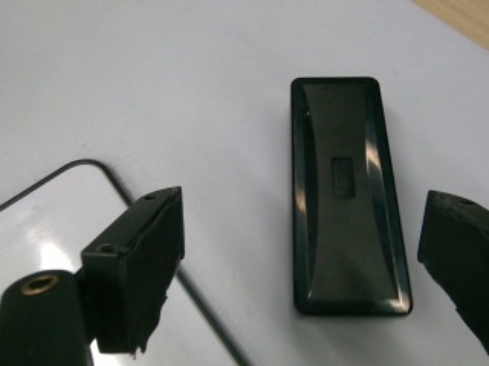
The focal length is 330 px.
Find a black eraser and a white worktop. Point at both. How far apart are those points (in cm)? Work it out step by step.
Black eraser: pixel (346, 195), depth ≈ 15.1 cm
White worktop: pixel (135, 75), depth ≈ 22.4 cm
Offset in the image plane ≈ 14.8 cm
Depth offset = 22.4 - 15.1 = 7.3 cm
Total distance = √(offset in the image plane² + depth offset²) = √(14.8² + 7.3²) = 16.5 cm
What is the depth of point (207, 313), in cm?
15.6
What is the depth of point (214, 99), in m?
0.211
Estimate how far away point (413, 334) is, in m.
0.149
